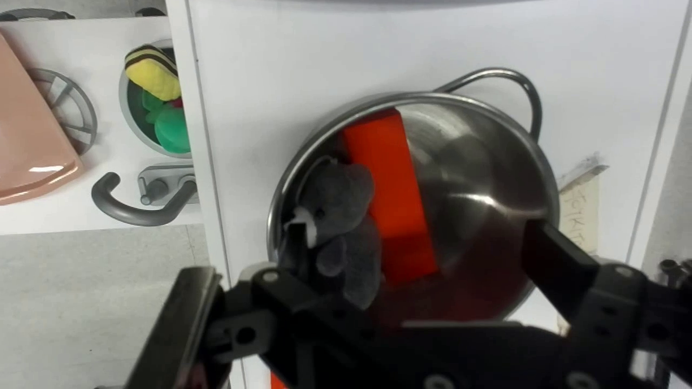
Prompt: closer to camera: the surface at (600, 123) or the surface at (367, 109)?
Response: That's the surface at (367, 109).

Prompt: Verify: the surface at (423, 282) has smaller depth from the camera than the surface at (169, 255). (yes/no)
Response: yes

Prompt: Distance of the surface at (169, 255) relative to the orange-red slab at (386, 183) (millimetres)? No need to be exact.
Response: It's about 1119 millimetres.

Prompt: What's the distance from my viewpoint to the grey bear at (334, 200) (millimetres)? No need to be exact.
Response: Maybe 167 millimetres.

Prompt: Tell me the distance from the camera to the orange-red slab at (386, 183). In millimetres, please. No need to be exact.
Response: Estimated at 188 millimetres.

